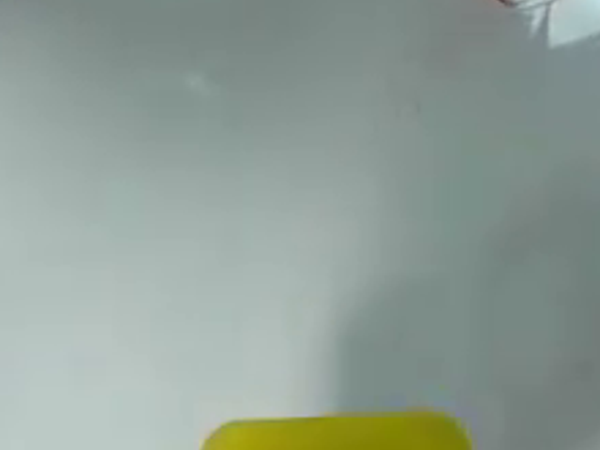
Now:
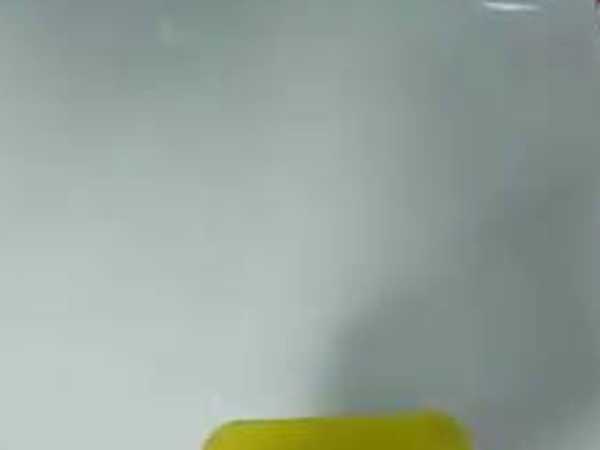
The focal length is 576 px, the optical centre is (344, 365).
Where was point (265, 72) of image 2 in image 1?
[282, 360]
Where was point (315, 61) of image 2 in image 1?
[342, 355]
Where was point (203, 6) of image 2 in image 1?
[211, 238]
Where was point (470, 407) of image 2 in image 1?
out of view
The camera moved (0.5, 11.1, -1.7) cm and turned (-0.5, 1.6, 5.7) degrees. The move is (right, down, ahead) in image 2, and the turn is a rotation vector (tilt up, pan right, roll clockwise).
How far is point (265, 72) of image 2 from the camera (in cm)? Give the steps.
In image 1: (282, 360)
Lens distortion: too large to triangulate
Depth by eye ≈ 19.9 cm
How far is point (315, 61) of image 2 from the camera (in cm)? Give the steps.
In image 1: (342, 355)
Lens distortion: too large to triangulate
Depth by eye ≈ 19.8 cm
